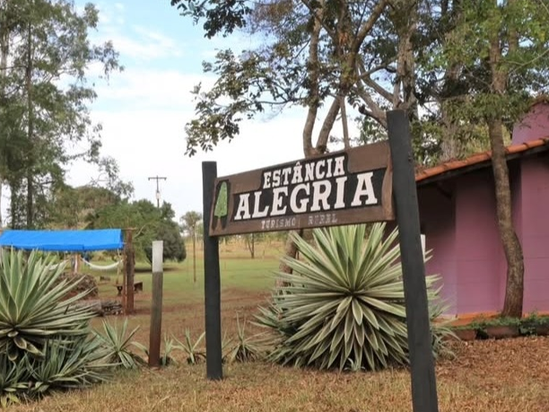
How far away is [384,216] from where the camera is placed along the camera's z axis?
4441 mm

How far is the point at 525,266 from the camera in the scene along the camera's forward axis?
1148 cm

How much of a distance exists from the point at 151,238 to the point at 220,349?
32.5m

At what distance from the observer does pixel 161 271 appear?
7819 millimetres

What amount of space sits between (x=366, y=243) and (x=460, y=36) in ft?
12.9

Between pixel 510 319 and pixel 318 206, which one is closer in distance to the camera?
pixel 318 206

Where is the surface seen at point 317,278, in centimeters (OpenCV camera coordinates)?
(46, 78, 700)

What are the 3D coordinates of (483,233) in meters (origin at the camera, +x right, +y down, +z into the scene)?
(3.80, 0.51, 11.94)

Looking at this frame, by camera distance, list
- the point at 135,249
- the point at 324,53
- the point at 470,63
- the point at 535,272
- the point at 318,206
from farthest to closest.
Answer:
the point at 135,249
the point at 324,53
the point at 535,272
the point at 470,63
the point at 318,206

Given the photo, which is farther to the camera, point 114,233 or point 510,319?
point 114,233

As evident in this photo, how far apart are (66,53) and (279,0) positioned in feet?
62.0

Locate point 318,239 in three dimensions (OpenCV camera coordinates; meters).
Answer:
(0.49, 0.37, 7.30)

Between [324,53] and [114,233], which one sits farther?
[114,233]

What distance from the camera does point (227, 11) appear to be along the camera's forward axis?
1208 cm

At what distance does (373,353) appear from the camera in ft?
22.1

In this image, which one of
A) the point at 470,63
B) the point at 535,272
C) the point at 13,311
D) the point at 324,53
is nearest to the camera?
the point at 13,311

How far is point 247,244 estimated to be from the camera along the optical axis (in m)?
56.1

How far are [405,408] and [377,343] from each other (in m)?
1.93

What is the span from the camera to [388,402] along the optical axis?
16.2ft

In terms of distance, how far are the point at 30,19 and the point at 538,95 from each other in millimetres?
22604

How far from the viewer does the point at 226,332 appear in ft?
38.6

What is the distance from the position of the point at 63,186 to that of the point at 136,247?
6750mm

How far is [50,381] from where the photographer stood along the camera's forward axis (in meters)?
6.25
